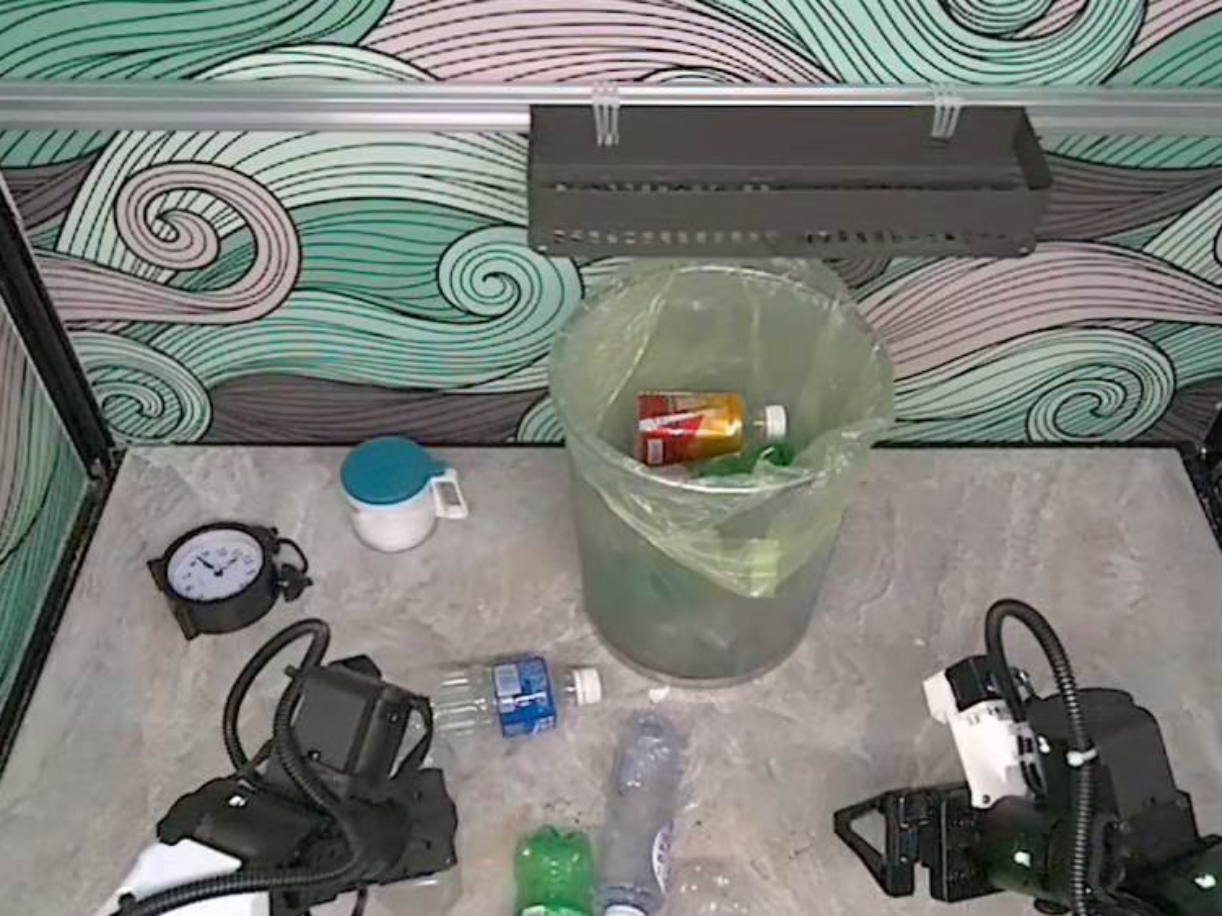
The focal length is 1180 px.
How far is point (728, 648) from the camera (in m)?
1.002
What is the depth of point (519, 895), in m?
0.890
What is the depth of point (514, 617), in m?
1.101
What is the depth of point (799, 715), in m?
1.035
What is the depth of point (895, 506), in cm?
119.1
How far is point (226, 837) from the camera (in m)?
0.583
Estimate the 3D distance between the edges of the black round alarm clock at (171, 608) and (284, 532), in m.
0.125
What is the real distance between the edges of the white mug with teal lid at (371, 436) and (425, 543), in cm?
11.5
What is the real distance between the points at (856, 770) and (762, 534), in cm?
25.7
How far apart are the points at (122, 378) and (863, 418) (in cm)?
77.0
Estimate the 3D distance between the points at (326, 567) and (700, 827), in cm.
43.9
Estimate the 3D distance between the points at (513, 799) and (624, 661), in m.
0.161
